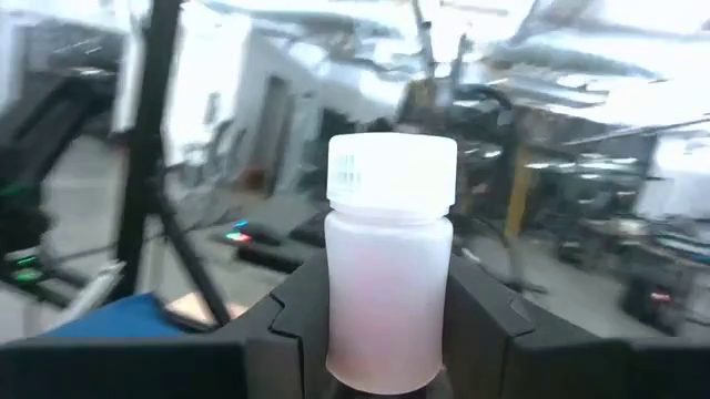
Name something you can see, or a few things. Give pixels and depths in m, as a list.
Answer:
- translucent white bottle [387,266]: 0.083 m

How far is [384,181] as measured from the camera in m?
0.083

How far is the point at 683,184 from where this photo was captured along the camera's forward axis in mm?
3709

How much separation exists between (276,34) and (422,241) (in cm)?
470.8

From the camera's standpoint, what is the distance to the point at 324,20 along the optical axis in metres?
4.161

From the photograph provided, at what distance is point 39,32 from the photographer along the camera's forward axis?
2484 mm

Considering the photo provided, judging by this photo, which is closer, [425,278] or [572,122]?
[425,278]

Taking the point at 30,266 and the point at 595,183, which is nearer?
the point at 30,266

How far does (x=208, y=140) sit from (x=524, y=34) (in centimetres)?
368.2

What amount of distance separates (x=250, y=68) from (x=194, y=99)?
0.761m

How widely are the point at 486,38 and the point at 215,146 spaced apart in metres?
3.188

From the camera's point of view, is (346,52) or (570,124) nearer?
(570,124)

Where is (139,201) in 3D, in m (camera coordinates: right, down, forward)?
(-0.286, 0.001, 0.479)

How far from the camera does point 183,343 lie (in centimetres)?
3.4

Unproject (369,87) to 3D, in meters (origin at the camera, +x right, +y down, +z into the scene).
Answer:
(0.210, -1.335, 4.215)

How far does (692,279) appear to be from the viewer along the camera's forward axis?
3.550 m

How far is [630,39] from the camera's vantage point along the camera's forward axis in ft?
12.072

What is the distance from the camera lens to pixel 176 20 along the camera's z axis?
44.6cm
